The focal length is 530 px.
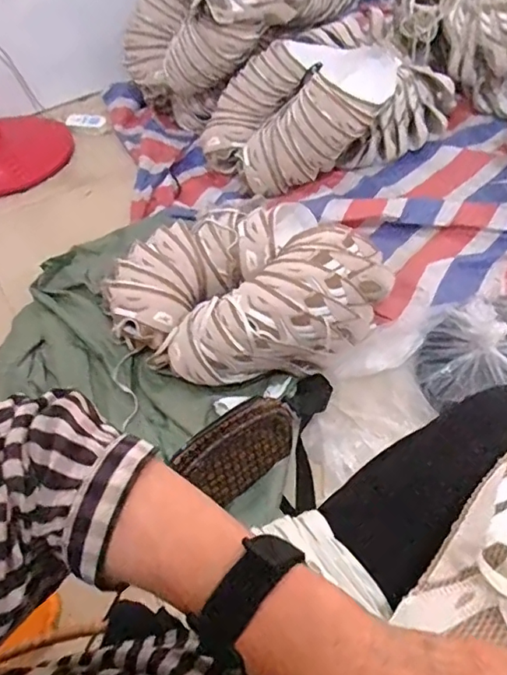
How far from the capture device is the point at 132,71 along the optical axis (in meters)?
1.567

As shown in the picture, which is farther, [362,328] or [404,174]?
[404,174]

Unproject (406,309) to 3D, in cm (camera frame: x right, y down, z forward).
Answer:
(31.0, -5.7, 106.0)

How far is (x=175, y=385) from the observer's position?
0.950 meters

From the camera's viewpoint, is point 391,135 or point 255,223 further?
point 391,135

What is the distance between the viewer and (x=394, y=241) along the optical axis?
1.229 m

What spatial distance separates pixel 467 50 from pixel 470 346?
3.234ft

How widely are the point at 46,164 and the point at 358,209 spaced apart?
1221 millimetres

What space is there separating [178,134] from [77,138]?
329 mm

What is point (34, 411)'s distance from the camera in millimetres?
289

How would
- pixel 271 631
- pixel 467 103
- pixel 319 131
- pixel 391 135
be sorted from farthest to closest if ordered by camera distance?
pixel 467 103 > pixel 391 135 > pixel 319 131 > pixel 271 631

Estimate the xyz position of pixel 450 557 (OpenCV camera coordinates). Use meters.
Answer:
(0.112, 0.124, 0.296)

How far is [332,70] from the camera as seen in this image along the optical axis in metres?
1.256

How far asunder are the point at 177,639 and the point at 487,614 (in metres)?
0.199

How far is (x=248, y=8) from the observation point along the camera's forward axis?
1.320m

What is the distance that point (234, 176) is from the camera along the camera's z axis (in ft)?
4.478

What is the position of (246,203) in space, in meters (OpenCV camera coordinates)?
(-0.015, -0.298, 1.172)

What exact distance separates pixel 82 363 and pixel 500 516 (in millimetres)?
911

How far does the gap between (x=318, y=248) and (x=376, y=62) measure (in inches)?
25.01

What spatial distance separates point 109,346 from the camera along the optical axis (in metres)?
1.027

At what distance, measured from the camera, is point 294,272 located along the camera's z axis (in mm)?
901

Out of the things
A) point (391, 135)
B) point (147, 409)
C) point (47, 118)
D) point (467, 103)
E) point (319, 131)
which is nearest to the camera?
point (147, 409)

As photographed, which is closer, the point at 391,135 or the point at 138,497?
the point at 138,497
